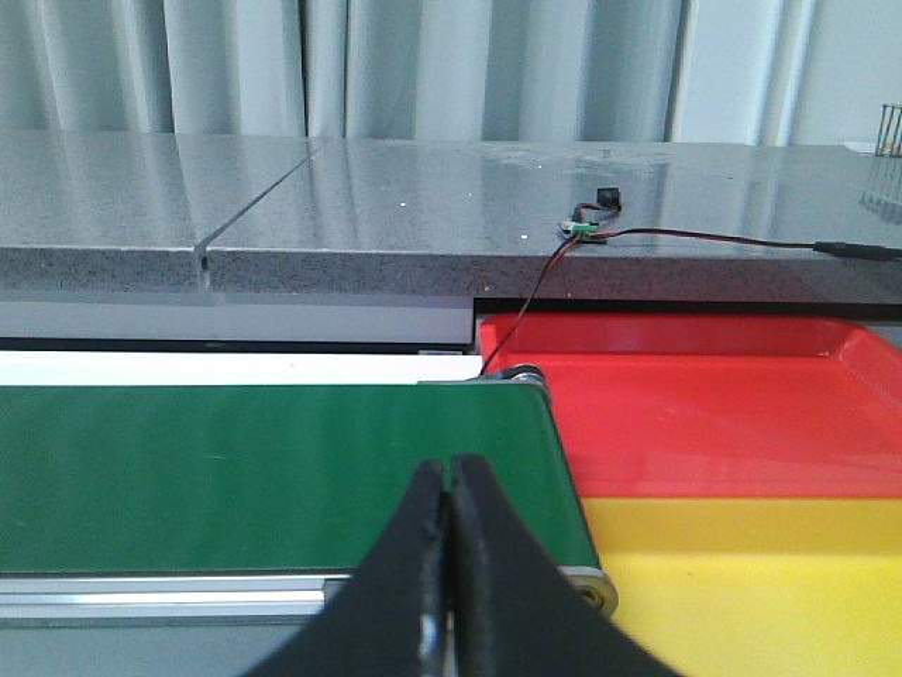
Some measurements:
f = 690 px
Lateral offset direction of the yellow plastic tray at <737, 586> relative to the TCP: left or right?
right
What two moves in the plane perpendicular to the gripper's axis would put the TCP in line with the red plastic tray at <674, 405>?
right 6.5 inches, then down 6.7 inches
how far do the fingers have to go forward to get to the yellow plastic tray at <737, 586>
7.5 inches
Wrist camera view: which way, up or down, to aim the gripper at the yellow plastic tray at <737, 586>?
down
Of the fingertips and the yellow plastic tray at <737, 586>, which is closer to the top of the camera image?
the fingertips
